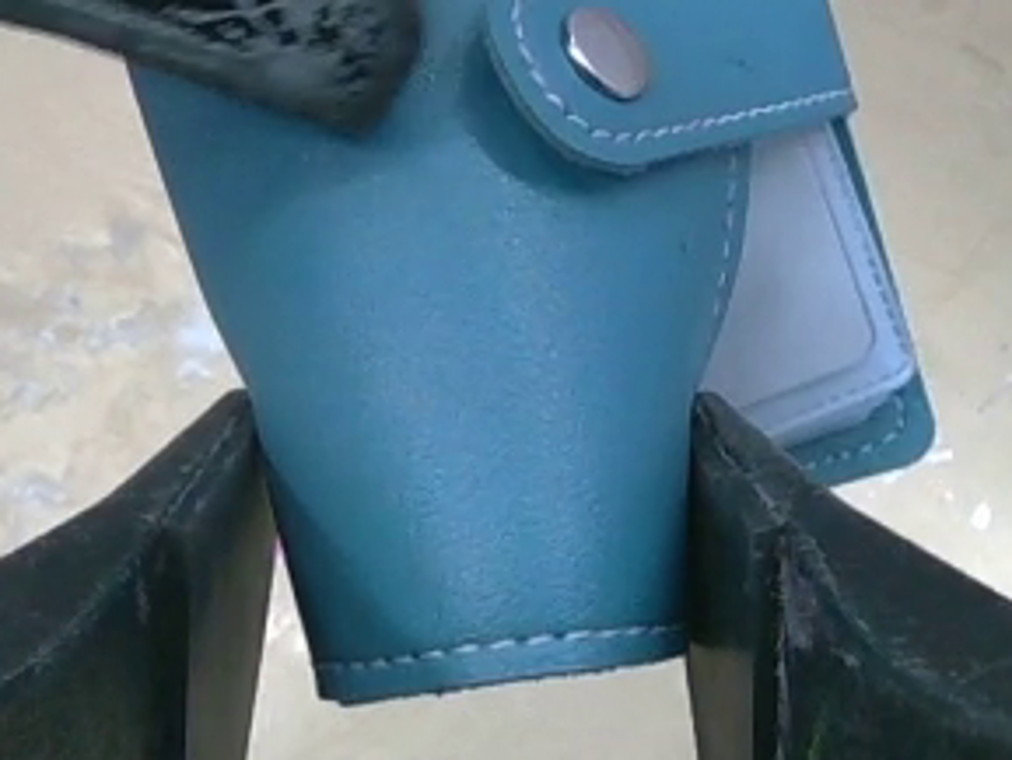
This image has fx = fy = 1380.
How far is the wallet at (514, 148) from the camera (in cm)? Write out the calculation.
Physical size ≈ 6.6 cm
Edges: (187, 242), (841, 56)
Apparent size = sqrt((841 - 187)^2 + (242 - 56)^2) = 680 px
Depth = focal length * physical size / apparent size = 1380 * 6.6 / 680 = 13.4 cm
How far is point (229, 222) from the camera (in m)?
0.127
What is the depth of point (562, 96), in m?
0.117
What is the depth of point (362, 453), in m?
0.123
